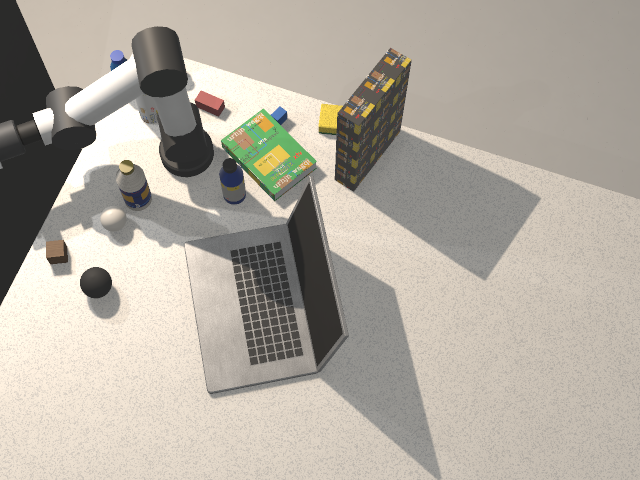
From where this photo was taken, how far away is the block @ (209, 103)? Answer: Somewhere near 2.26 meters.
Compare the bottle @ (232, 182) with the spot at pixel (76, 80): which one is closer to the camera? Answer: The bottle @ (232, 182), it seems.
what depth is the book @ (269, 154) at Answer: Estimated at 2.20 meters.
Camera-to-spot at pixel (251, 369) range? Answer: About 2.02 meters from the camera.
camera to the ball @ (113, 218) distance pls Answer: Roughly 2.11 meters.
Not the pixel distance, the real one: how far is the book @ (269, 154) from the bottle @ (232, 182)? Answer: roughly 0.15 meters
From the block @ (209, 103), how far is the ball @ (113, 218)? Answer: 0.36 meters or so.
If I'm looking through this camera, how far away is the spot at pixel (284, 345)? Answer: The camera is 2.04 meters from the spot at pixel (284, 345).
